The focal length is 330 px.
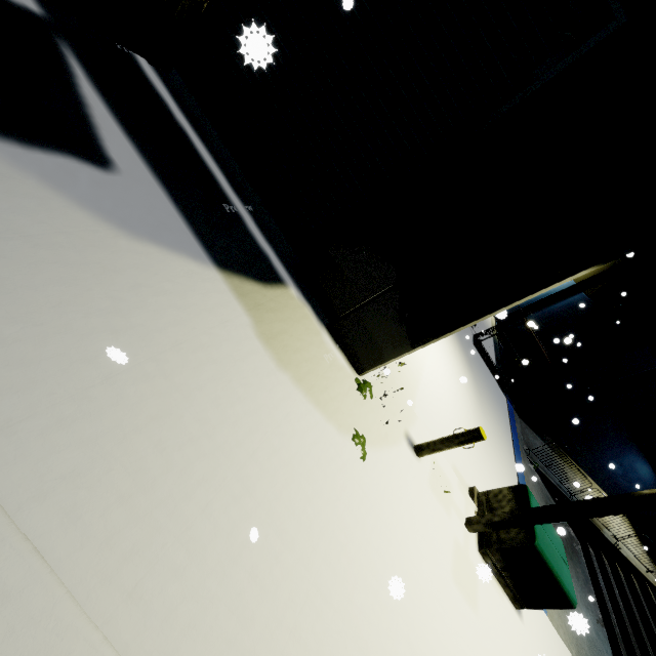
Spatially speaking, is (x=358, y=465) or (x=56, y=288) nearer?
(x=56, y=288)

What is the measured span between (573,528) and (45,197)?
675 inches

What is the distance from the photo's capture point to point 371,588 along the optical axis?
3506 mm

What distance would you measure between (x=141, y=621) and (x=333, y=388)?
3.01m

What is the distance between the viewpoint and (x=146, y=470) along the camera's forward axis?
2402mm

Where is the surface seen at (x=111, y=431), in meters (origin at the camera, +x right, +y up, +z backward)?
(-1.55, -0.74, -2.34)

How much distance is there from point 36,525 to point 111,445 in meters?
0.55

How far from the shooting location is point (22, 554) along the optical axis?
1.75 metres

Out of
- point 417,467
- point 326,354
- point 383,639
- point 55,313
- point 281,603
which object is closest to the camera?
point 55,313

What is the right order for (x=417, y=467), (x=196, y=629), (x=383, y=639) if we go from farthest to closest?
1. (x=417, y=467)
2. (x=383, y=639)
3. (x=196, y=629)

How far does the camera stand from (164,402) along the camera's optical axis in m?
2.73

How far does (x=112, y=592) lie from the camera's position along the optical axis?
1.97 m

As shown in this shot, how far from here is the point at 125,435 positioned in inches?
94.5

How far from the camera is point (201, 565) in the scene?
2395 millimetres

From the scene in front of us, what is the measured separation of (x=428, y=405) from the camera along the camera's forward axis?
24.1 ft

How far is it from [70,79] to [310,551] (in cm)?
546

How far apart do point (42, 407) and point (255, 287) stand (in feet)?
8.47

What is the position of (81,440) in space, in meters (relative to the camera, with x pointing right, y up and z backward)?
(-1.65, -0.75, -2.20)

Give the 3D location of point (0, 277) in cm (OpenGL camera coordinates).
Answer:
(-226, 35, -226)

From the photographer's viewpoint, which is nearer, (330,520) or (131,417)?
(131,417)

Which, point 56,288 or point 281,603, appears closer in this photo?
point 56,288

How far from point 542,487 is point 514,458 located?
2392 millimetres

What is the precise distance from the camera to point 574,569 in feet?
33.2
